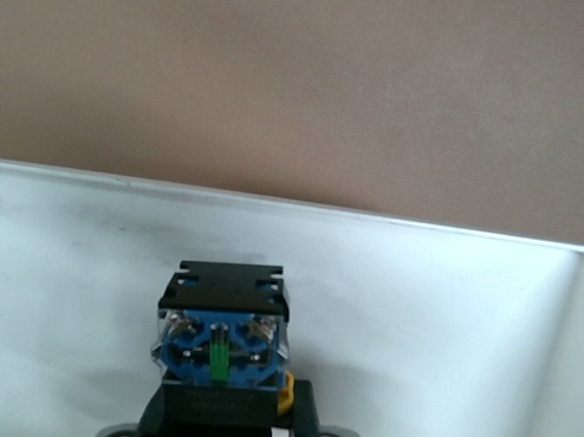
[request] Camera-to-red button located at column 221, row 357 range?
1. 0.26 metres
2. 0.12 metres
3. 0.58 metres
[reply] 2. 0.12 metres
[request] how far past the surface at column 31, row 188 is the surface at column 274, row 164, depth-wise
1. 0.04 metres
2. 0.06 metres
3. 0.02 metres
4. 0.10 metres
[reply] 4. 0.10 metres
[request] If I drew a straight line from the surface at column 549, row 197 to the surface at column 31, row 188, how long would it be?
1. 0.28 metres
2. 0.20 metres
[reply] 1. 0.28 metres
